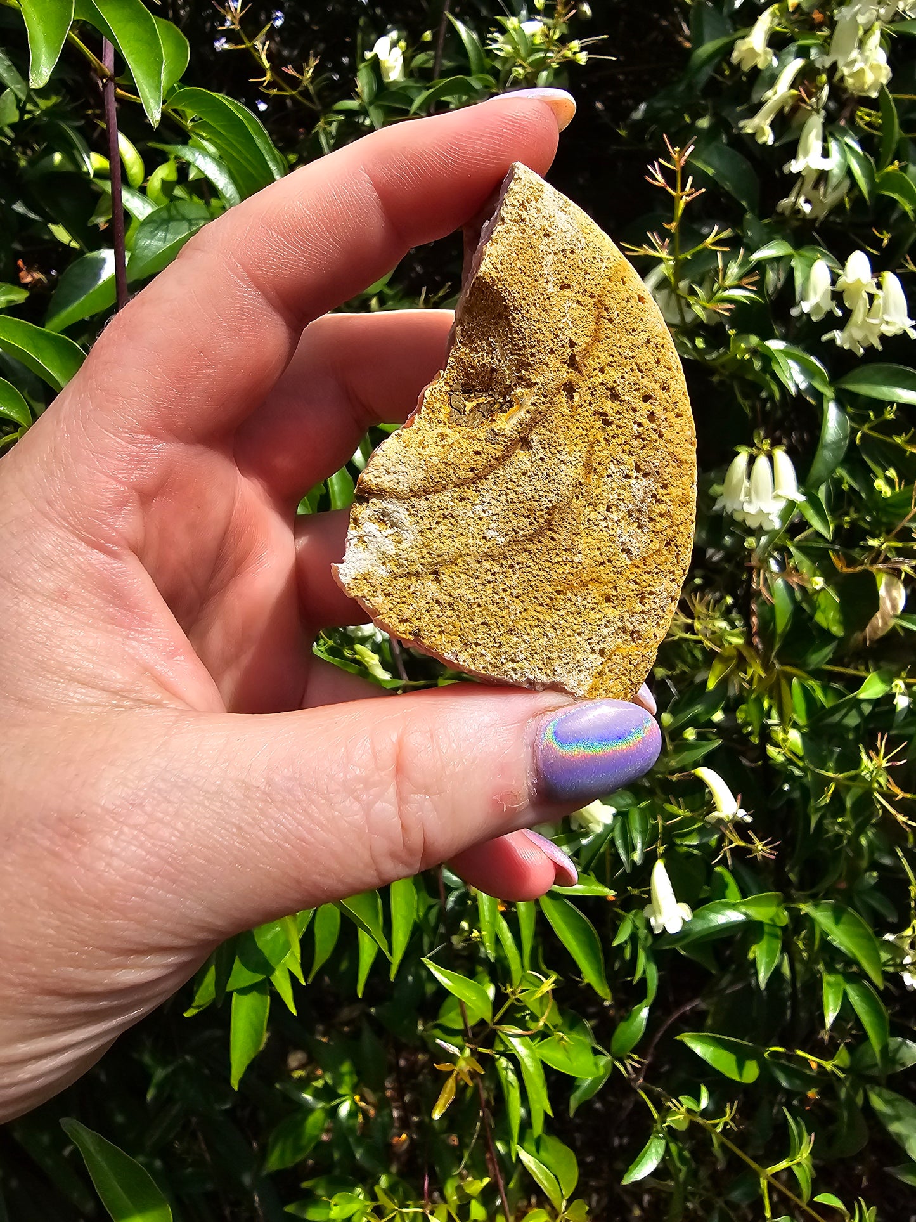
narrower than 7 centimetres, the yellow porous rock located at (537,469)? (yes/no)

Yes

Which is closer: the yellow porous rock located at (537,469), the green leaf located at (727,918)?

yellow porous rock

